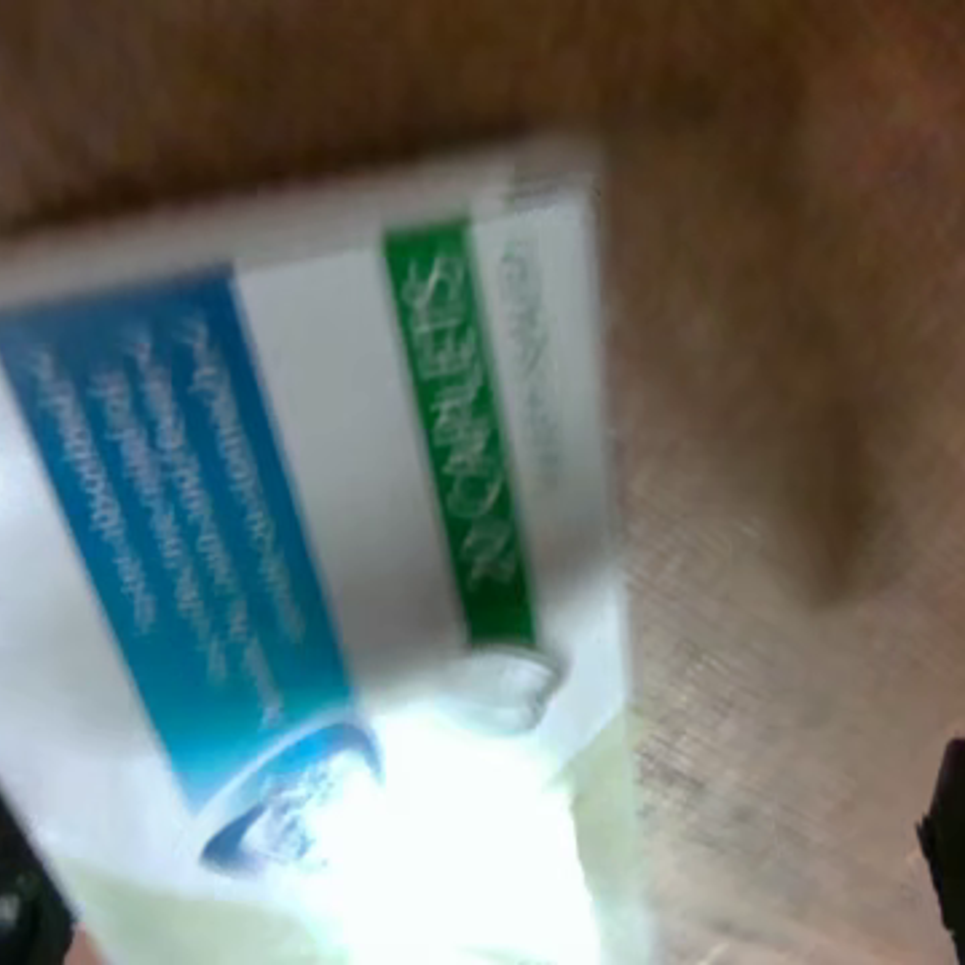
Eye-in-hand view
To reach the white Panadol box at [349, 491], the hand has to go left.
